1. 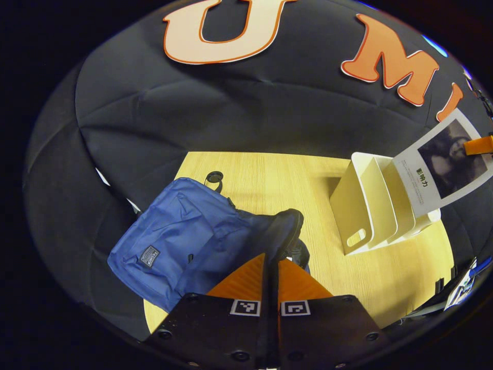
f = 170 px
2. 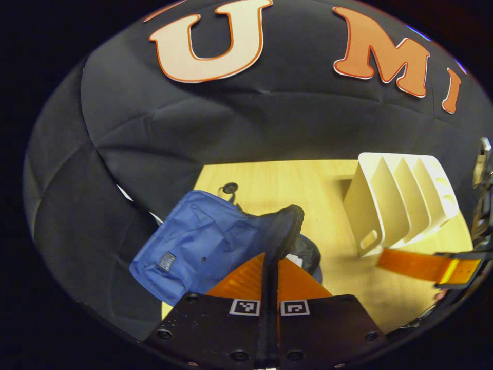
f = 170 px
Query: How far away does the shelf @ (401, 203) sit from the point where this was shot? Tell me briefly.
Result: Estimated at 25 cm.
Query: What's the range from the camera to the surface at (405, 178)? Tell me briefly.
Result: 29 cm or so.
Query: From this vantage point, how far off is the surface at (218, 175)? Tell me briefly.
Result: 64 cm from the camera.
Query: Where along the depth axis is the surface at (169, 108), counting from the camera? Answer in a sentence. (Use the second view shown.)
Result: The camera is 42 cm from the surface at (169, 108).
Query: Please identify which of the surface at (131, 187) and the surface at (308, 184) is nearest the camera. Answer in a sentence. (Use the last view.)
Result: The surface at (308, 184) is in front.
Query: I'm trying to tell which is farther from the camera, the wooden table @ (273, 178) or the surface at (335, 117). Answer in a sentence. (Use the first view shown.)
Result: The farther one is the wooden table @ (273, 178).
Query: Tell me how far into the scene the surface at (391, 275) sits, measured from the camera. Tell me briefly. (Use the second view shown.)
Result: 24 cm.
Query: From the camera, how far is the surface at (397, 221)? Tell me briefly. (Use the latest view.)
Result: 26 cm, roughly.
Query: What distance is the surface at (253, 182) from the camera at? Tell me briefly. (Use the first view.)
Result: Close to 54 cm.
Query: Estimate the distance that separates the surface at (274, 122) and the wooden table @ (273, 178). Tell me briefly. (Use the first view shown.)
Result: About 21 cm.
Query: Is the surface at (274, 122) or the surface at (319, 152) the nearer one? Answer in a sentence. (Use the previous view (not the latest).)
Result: Pretty sure it's the surface at (274, 122).
